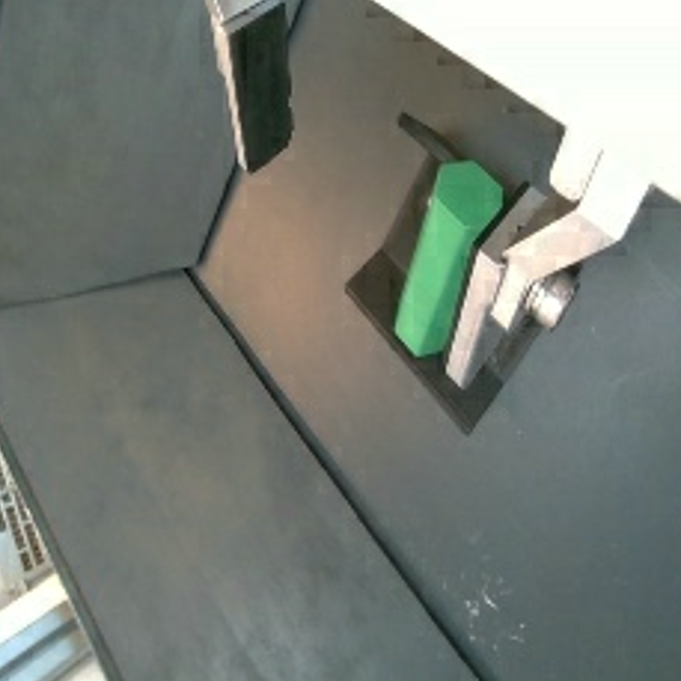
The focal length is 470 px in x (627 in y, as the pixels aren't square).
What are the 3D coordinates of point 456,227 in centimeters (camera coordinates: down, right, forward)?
(-4.5, 6.2, 24.6)

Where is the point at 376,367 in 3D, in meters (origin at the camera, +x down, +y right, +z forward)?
(0.016, 0.029, 0.383)

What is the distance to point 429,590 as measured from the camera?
0.381 meters

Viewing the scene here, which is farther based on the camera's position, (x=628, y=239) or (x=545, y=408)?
(x=545, y=408)

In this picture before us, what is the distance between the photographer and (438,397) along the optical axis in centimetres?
32.1

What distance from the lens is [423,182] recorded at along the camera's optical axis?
1.113 ft

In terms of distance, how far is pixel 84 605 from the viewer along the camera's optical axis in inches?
14.92

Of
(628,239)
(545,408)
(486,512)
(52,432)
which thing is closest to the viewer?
(628,239)

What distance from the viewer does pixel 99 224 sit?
1.439 ft

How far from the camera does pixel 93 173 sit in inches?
16.44

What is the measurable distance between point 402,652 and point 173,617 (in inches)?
7.17

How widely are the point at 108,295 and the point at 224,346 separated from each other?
13.1 centimetres

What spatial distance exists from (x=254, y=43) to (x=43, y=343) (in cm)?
41.5

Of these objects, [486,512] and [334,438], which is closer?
[486,512]

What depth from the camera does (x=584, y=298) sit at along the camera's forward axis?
30.2 cm

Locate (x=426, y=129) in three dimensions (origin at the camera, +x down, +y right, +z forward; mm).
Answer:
(-97, 53, 281)

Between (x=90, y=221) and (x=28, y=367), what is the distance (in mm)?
122

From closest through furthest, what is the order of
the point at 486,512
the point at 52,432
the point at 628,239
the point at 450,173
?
1. the point at 450,173
2. the point at 628,239
3. the point at 486,512
4. the point at 52,432

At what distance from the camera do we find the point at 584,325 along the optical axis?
0.997ft

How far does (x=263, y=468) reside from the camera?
0.410m

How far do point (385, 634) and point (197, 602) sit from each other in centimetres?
15.1

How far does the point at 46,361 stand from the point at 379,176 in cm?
34.4

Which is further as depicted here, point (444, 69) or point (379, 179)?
point (379, 179)
